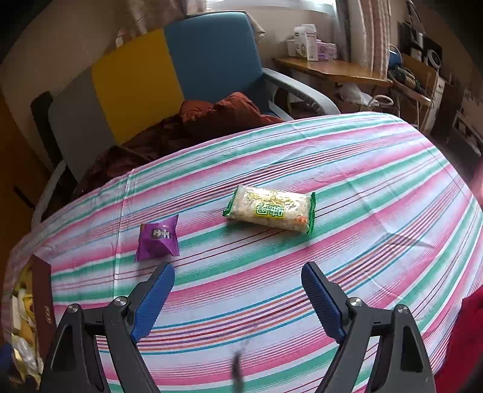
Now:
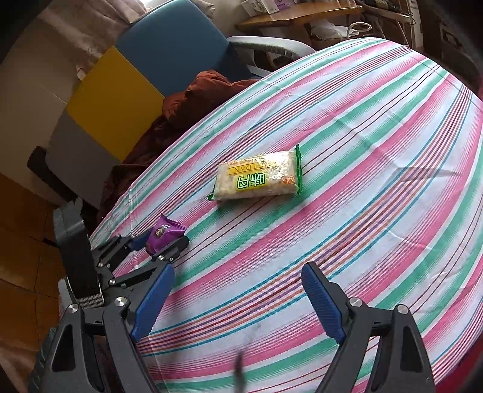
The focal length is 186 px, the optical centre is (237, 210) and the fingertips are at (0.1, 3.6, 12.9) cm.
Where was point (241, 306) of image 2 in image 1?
[235, 321]
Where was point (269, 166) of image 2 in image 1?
[288, 203]
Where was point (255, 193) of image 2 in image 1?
[269, 222]
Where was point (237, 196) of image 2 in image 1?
[251, 220]
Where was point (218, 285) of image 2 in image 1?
[214, 297]
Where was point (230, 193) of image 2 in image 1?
[246, 215]
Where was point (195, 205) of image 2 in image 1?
[202, 215]
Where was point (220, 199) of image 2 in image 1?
[234, 217]
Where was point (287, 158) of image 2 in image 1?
[304, 201]
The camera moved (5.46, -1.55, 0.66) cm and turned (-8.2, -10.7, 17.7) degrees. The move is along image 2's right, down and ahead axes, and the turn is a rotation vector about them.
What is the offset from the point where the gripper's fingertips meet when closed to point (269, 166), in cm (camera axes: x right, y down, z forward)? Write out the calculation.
In image 1: (288, 203)
Lens distortion: small
Corrected for the turn = (288, 203) rotated by (8.2, 10.7, -17.7) degrees = (320, 152)
Disparity in x = 320 - 269 = 51 px
Pixels from centre = 320 - 237 = 83 px
Depth = (focal length * move right - pixels from centre * move ahead) / disparity = (186 * 5.46 - 83 * 0.66) / 51 = (1015.56 - 54.78) / 51 = 960.78 / 51 = 18.8 cm
Right of the camera: about 3.4 cm
Down from the camera: about -4.7 cm
Offset = (right, down, depth) - fingertips = (3.4, -4.7, 18.8) - (0.1, 3.6, 12.9) = (3.3, -8.3, 5.9) cm
Is that point where the fingertips would close? no
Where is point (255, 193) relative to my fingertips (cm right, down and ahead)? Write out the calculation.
In image 1: (269, 222)
Lens distortion: small
Corrected for the turn = (269, 222) rotated by (8.2, 10.7, -17.7) degrees = (304, 179)
Disparity in x = 304 - 255 = 49 px
Pixels from centre = 304 - 237 = 67 px
Depth = (focal length * move right - pixels from centre * move ahead) / disparity = (186 * 5.46 - 67 * 0.66) / 49 = (1015.56 - 44.22) / 49 = 971.34 / 49 = 19.8 cm
Right of the camera = (x - centre x) * depth / focal length = (255 - 237) * 19.8 / 186 = 1.9 cm
Down from the camera = (y - centre y) * depth / focal length = (193 - 210) * 19.8 / 186 = -1.8 cm
Offset = (right, down, depth) - fingertips = (1.9, -1.8, 19.8) - (0.1, 3.6, 12.9) = (1.8, -5.4, 6.9) cm
Is that point where the fingertips would close? no
